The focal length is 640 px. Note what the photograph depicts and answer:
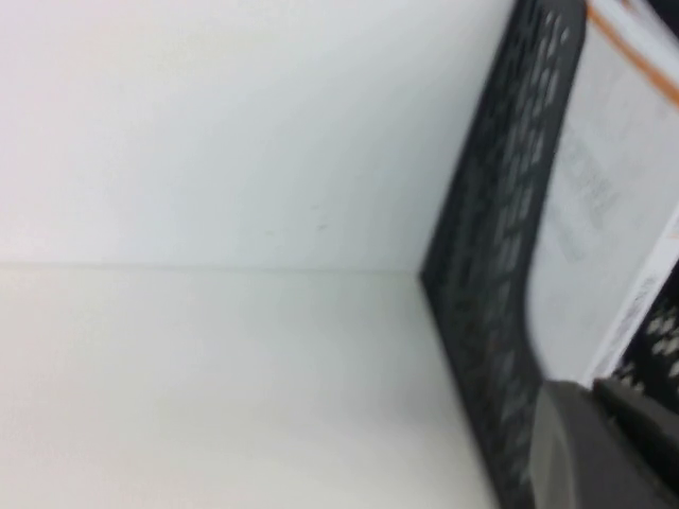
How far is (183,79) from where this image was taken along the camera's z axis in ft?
1.412

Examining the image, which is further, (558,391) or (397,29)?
(397,29)

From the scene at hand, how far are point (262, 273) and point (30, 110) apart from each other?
0.227 meters

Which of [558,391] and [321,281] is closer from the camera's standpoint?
[558,391]

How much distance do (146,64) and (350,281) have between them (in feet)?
0.865

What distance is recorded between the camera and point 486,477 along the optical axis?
1.484 feet

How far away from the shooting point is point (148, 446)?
0.423 meters

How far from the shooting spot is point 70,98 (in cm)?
43.0

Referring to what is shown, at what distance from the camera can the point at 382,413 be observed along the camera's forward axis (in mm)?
483

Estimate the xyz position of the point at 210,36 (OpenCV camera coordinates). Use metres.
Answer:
(-0.080, -0.146, 0.414)

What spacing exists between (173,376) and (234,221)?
0.441 ft

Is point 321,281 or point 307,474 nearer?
point 307,474

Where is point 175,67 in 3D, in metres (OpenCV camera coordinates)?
(-0.105, -0.129, 0.424)

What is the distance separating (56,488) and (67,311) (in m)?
0.152

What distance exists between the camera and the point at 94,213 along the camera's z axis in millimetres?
499

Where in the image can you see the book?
(605,190)

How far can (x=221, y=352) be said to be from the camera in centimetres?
49.7

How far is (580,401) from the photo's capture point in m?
0.100
